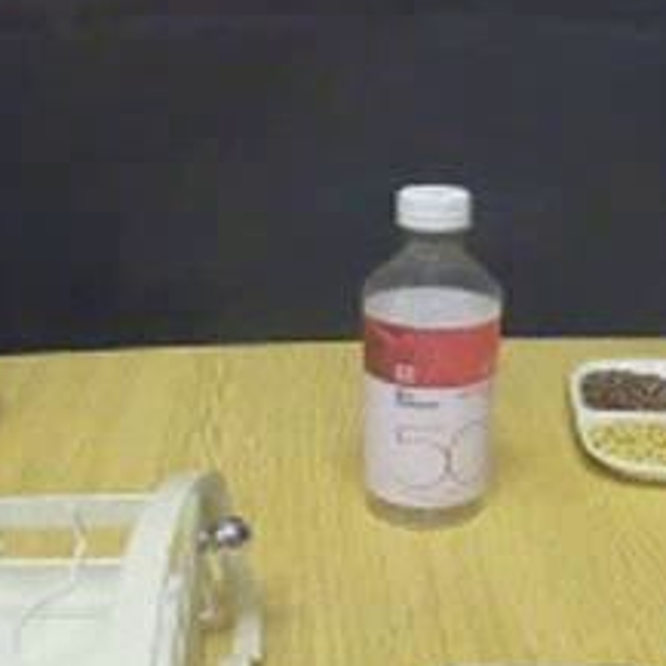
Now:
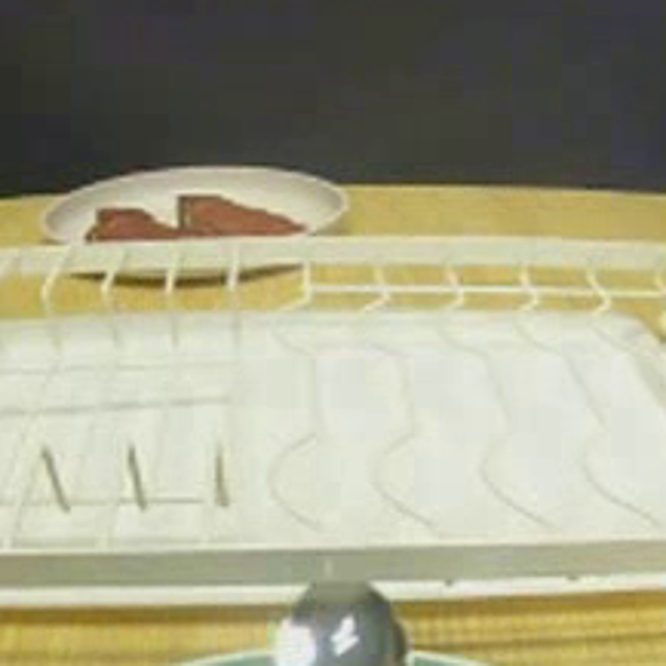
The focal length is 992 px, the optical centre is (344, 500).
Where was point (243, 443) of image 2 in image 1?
out of view
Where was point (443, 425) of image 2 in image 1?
out of view
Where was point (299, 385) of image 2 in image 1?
out of view
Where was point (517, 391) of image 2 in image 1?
out of view
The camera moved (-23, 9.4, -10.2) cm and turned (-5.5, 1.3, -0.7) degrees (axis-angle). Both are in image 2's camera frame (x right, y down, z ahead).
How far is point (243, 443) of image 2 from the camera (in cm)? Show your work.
Same point in image 1: out of view, so can't triangulate
Estimated depth ≈ 43.5 cm
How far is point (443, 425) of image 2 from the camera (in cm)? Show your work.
Same point in image 1: out of view, so can't triangulate
Estimated depth ≈ 45.1 cm
